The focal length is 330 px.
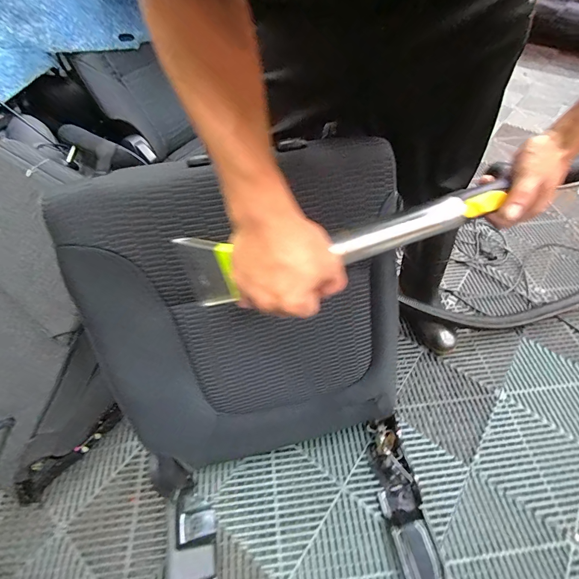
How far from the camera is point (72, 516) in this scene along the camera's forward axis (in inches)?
26.50

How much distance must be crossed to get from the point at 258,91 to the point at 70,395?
2.020 feet

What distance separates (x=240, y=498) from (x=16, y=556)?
16.32 inches

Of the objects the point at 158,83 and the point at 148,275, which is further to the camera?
the point at 158,83

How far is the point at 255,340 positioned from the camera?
522mm

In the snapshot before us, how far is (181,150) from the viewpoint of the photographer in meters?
1.26

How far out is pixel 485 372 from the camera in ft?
2.74

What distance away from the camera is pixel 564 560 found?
62.5 cm

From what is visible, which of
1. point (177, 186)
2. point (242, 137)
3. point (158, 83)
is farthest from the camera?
point (158, 83)

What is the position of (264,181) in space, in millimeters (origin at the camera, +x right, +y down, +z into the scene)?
(-21, -92, 274)

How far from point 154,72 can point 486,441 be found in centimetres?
145.5

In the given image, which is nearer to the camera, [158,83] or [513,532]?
[513,532]

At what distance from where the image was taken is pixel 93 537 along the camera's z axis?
0.66 metres

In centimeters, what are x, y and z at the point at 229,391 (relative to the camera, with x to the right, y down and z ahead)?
(-9.7, 16.4, 54.4)

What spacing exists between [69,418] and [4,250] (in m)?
0.35

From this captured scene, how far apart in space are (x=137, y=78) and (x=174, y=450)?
114.6cm

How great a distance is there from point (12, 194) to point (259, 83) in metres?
0.64

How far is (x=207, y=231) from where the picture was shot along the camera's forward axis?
0.45m

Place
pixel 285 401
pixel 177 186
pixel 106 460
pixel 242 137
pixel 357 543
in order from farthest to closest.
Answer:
pixel 106 460 → pixel 357 543 → pixel 285 401 → pixel 177 186 → pixel 242 137

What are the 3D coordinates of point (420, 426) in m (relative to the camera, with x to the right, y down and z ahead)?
(0.301, 0.314, 0.763)

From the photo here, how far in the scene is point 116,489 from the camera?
700mm

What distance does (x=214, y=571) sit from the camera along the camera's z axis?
60.7cm
